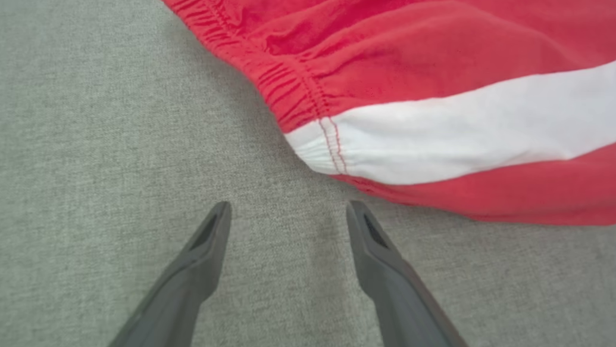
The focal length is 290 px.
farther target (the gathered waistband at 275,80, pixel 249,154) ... pixel 249,154
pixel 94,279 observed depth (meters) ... 0.098
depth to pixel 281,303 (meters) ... 0.105
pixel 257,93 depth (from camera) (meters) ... 0.140
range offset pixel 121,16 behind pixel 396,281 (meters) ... 0.084
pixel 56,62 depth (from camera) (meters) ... 0.135
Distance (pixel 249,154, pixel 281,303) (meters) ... 0.062
